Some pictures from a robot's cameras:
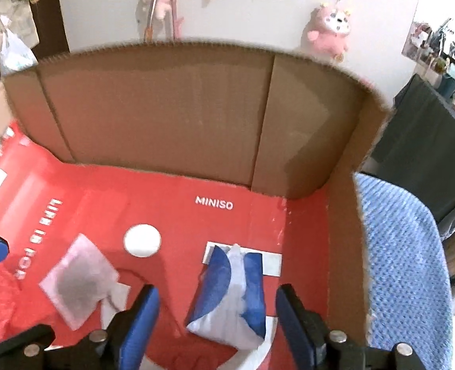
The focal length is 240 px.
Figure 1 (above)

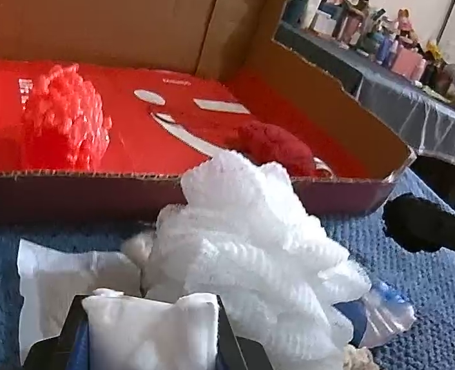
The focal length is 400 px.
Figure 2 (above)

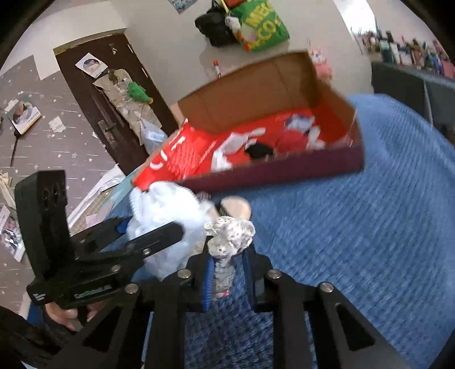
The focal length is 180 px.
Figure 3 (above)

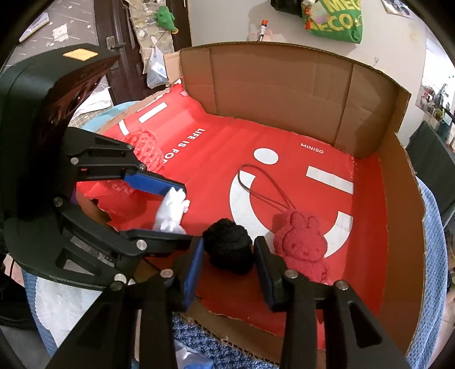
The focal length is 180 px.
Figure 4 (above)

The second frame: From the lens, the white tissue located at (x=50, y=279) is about 6.2 inches away.
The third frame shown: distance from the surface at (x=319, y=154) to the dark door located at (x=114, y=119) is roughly 57.7 inches
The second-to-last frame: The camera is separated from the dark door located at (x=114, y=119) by 41.9 inches.
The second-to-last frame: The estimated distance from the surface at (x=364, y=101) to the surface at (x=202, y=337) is 19.4 inches.
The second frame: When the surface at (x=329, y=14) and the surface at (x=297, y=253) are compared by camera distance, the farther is the surface at (x=329, y=14).
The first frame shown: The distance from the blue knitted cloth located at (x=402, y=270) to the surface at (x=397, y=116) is 40.7 inches.
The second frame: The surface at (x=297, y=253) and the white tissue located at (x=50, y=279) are 4.1 inches apart.
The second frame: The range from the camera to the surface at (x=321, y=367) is 5.2 inches.
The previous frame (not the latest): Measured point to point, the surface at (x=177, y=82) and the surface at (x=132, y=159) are 31.8 inches apart.
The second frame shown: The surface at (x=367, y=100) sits 40.3 inches from the camera.
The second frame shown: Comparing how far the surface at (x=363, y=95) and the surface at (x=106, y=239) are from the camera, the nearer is the surface at (x=106, y=239).
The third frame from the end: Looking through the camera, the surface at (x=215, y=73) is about 19.0 inches away.
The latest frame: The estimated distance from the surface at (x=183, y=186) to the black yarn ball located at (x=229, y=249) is 3.1 inches.
